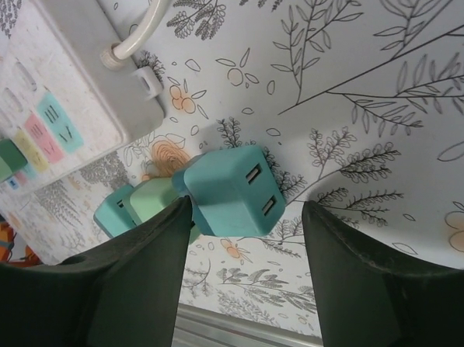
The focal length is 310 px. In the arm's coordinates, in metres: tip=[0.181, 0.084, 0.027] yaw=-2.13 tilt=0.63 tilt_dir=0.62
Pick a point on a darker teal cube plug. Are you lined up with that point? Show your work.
Darker teal cube plug: at (229, 189)
Going straight down, the gripper lands at: (246, 205)
Offset right in the image ≈ -0.003 m
Offset up in the image ≈ 0.016 m
Image right, in the arm's axes = (cos(yaw), sin(yaw)) = (cos(-2.13), sin(-2.13)) = (-0.531, -0.848)
Image up, in the arm's axes = (-sin(yaw), cos(yaw)) = (0.848, -0.531)
Move = offset right · image right + offset up · image up = -0.003 · (-0.531, -0.848) + 0.016 · (0.848, -0.531) = (0.015, -0.006) m
Target = tip + move = (0.181, 0.084) + (0.015, -0.006) = (0.196, 0.078) m
Distance to move = √(0.015² + (-0.006)²) = 0.016 m
Lined up (within 0.02 m)? 0.016 < 0.02, so yes
